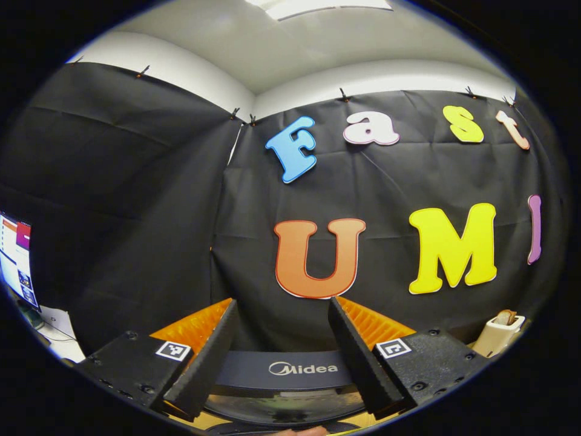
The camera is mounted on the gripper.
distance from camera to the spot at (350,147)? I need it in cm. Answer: 69.3
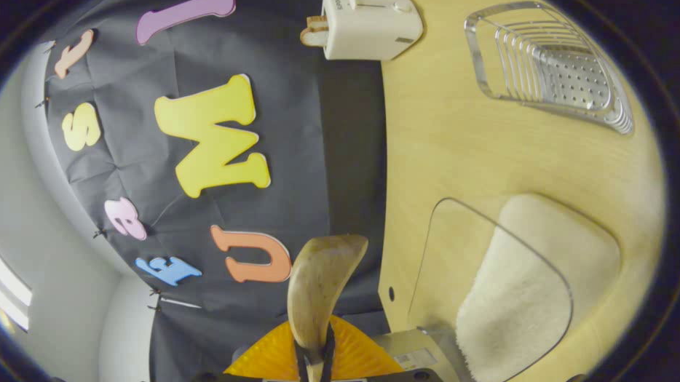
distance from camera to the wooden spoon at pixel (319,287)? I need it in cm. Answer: 9.7
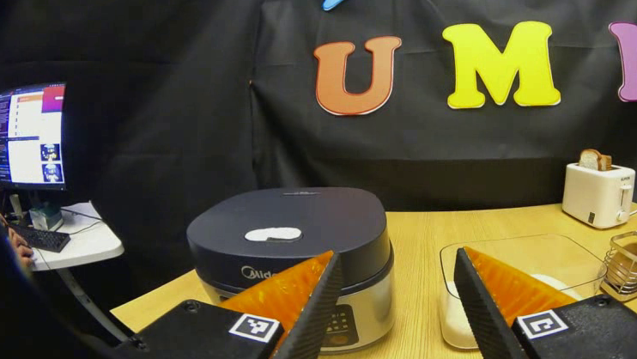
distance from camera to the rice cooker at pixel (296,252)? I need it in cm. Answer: 21.6
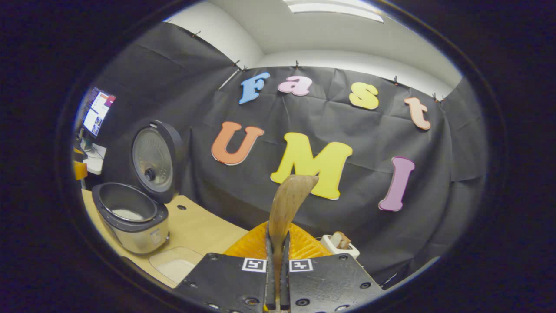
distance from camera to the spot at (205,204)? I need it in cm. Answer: 71.8
